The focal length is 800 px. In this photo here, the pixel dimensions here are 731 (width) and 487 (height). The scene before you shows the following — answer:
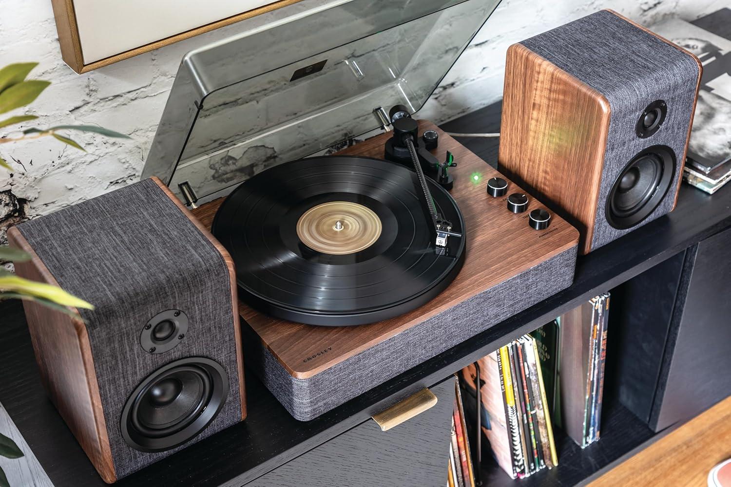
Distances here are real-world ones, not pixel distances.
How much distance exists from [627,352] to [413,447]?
1.85ft

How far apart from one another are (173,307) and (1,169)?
490 millimetres

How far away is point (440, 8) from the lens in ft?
3.59

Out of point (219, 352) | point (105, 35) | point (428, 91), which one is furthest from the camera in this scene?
point (428, 91)

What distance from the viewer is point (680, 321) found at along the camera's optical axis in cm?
138

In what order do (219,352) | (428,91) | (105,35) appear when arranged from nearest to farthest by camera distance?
1. (219,352)
2. (105,35)
3. (428,91)

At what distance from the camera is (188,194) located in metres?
1.18

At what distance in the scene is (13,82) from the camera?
649mm

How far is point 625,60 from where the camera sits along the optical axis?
44.7 inches

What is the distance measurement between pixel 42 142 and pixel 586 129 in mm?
783

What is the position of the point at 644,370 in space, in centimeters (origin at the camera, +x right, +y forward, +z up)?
(52, 150, -24)

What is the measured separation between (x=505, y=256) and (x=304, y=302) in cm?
30

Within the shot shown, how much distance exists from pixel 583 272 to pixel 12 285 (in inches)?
34.9

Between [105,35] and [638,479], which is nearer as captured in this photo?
[105,35]

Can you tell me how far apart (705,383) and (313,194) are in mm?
895

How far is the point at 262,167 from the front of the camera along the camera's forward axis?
52.8 inches

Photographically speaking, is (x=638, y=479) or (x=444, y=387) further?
(x=638, y=479)

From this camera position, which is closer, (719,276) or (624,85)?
(624,85)

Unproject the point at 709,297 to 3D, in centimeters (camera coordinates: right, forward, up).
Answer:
(61, 141, -9)

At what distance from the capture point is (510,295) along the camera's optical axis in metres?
1.12

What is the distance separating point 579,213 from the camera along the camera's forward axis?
1183mm

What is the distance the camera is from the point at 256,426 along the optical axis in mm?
1023

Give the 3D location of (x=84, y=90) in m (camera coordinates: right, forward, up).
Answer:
(-0.41, 1.17, 0.22)
